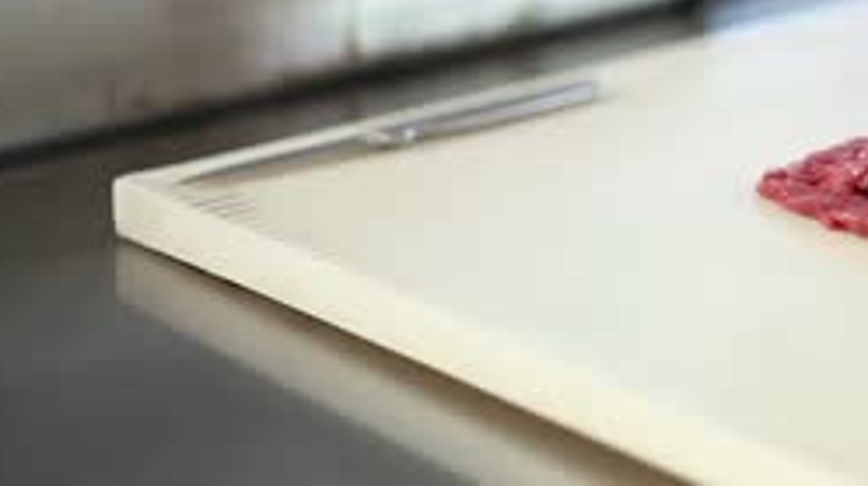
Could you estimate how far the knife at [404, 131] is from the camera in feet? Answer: 5.2 feet
